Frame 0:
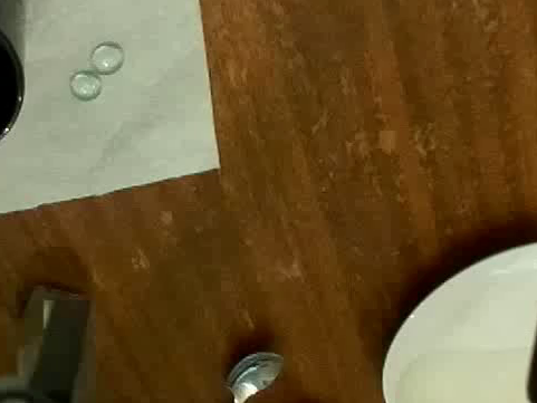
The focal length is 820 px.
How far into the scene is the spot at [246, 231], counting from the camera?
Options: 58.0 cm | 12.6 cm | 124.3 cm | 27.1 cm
58.0 cm
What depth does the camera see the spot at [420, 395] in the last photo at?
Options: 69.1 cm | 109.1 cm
69.1 cm
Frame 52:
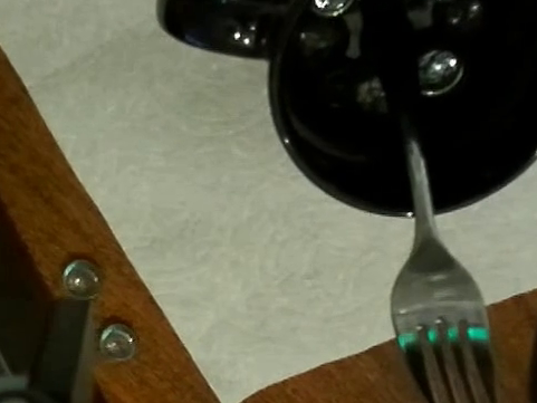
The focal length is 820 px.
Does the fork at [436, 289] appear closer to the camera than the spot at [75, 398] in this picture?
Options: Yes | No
No
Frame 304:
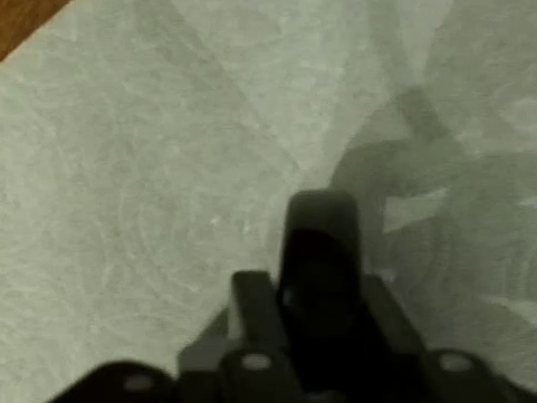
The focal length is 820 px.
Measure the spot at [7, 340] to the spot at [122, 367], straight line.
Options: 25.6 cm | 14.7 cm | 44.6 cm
14.7 cm
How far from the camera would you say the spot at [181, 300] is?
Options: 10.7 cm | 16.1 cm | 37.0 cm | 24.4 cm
24.4 cm
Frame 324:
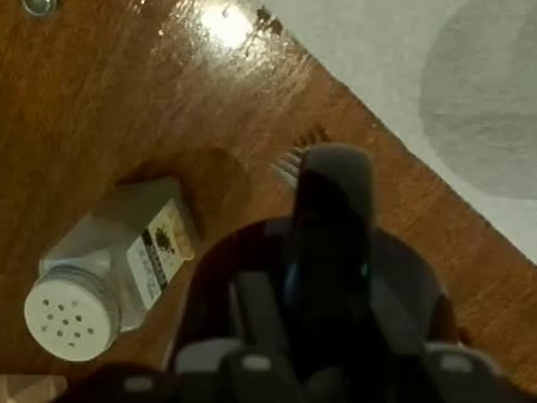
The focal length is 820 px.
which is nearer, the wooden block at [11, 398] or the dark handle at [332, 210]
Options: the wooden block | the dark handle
the dark handle
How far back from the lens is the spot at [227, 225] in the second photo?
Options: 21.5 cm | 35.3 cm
35.3 cm
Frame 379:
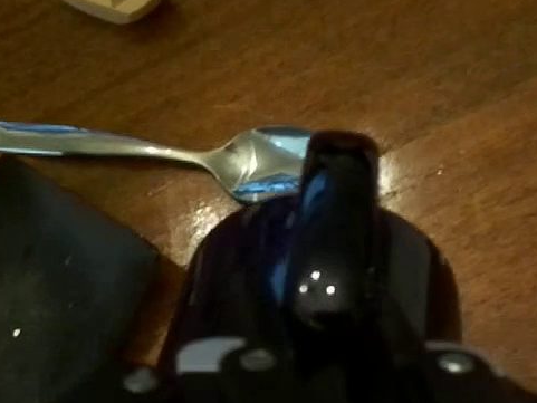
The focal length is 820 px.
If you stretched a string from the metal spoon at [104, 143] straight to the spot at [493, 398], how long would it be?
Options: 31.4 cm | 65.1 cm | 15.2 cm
31.4 cm
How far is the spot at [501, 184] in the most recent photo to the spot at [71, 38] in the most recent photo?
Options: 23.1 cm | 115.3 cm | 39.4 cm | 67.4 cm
23.1 cm
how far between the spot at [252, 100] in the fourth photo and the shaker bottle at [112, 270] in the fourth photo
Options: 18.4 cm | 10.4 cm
10.4 cm
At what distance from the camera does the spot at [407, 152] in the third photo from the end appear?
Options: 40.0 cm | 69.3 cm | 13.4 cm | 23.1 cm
23.1 cm
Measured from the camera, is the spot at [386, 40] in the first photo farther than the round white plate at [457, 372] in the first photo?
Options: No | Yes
No
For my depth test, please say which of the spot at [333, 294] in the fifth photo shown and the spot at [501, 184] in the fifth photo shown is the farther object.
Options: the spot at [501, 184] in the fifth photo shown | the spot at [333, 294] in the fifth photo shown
the spot at [501, 184] in the fifth photo shown
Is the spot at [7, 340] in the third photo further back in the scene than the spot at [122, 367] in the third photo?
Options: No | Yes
Yes
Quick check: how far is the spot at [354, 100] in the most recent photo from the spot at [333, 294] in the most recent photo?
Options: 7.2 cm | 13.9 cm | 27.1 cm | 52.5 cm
27.1 cm
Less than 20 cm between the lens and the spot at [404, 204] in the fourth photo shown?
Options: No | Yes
No
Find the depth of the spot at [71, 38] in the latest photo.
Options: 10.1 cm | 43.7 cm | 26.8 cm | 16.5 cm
43.7 cm
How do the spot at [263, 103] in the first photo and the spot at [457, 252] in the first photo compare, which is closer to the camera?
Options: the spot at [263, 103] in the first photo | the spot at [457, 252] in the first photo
the spot at [263, 103] in the first photo
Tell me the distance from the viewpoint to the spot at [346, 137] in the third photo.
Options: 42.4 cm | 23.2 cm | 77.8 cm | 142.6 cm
23.2 cm
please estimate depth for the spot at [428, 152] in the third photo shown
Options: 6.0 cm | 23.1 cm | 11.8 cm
23.1 cm
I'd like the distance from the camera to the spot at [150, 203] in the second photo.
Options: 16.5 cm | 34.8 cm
34.8 cm
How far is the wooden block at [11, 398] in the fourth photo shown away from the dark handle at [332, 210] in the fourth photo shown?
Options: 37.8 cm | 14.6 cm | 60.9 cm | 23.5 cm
37.8 cm
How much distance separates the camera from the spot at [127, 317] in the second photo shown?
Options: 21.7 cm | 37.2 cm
37.2 cm
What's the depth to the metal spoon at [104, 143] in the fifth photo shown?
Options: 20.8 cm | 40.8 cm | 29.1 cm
40.8 cm
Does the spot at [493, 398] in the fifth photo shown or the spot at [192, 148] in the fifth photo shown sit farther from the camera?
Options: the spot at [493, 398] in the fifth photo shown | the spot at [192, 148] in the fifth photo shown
the spot at [192, 148] in the fifth photo shown
